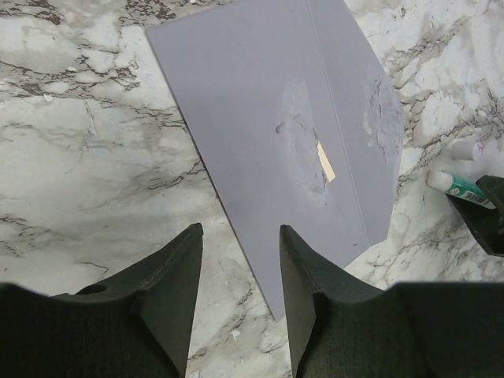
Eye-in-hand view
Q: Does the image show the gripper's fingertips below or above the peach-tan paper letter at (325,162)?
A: below
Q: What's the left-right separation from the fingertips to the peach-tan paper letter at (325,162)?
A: 6.2 centimeters to the right
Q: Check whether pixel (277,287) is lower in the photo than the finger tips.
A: yes
